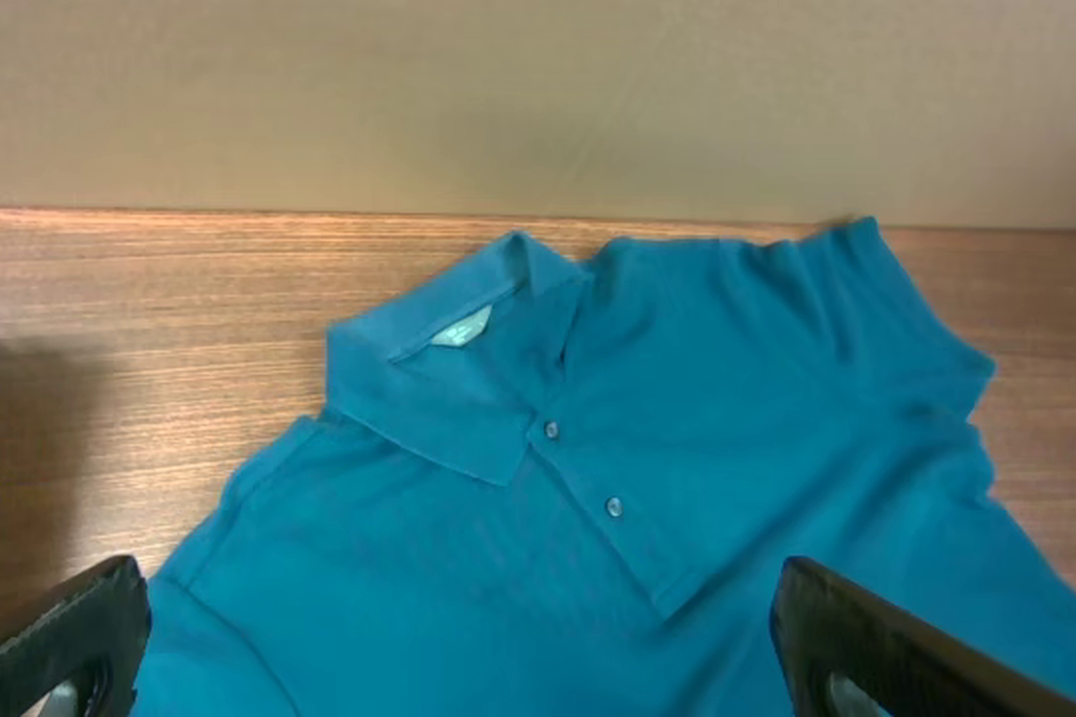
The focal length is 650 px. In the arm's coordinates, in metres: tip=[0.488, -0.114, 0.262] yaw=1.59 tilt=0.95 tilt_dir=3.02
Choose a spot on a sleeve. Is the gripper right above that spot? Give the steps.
Sleeve: at (206, 676)
Going straight down, the gripper lands at: (356, 663)
Gap right in the image ≈ -0.072 m
Gap up in the image ≈ -0.008 m
Image right, in the arm's axes = (cos(yaw), sin(yaw)) = (cos(1.59), sin(1.59)) = (-0.019, 1.000)
Image up, in the arm's axes = (-sin(yaw), cos(yaw)) = (-1.000, -0.019)
Move = gap right × image right + gap up × image up = -0.072 × (-0.019, 1.000) + (-0.008) × (-1.000, -0.019) = (0.009, -0.072) m
Goal = tip + move = (0.488, -0.114) + (0.009, -0.072) = (0.497, -0.186) m
Length of the move = √(0.009² + (-0.072)²) = 0.073 m
Lined up (within 0.02 m)? 0.073 ≥ 0.02, so no
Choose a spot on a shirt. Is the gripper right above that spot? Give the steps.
Shirt: at (497, 546)
Going straight down, the gripper lands at: (356, 663)
Gap right in the image ≈ 0.075 m
Gap up in the image ≈ 0.063 m
Image right, in the arm's axes = (cos(yaw), sin(yaw)) = (cos(1.59), sin(1.59)) = (-0.019, 1.000)
Image up, in the arm's axes = (-sin(yaw), cos(yaw)) = (-1.000, -0.019)
Move = gap right × image right + gap up × image up = 0.075 × (-0.019, 1.000) + 0.063 × (-1.000, -0.019) = (-0.064, 0.074) m
Goal = tip + move = (0.488, -0.114) + (-0.064, 0.074) = (0.424, -0.040) m
Length of the move = √((-0.064)² + 0.074²) = 0.098 m
Lined up (within 0.02 m)? 0.098 ≥ 0.02, so no
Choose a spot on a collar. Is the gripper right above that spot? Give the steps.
Collar: at (461, 427)
Going straight down, the gripper lands at: (356, 663)
Gap right in the image ≈ 0.053 m
Gap up in the image ≈ 0.133 m
Image right, in the arm's axes = (cos(yaw), sin(yaw)) = (cos(1.59), sin(1.59)) = (-0.019, 1.000)
Image up, in the arm's axes = (-sin(yaw), cos(yaw)) = (-1.000, -0.019)
Move = gap right × image right + gap up × image up = 0.053 × (-0.019, 1.000) + 0.133 × (-1.000, -0.019) = (-0.134, 0.050) m
Goal = tip + move = (0.488, -0.114) + (-0.134, 0.050) = (0.354, -0.064) m
Length of the move = √((-0.134)² + 0.050²) = 0.143 m
Lined up (within 0.02 m)? 0.143 ≥ 0.02, so no
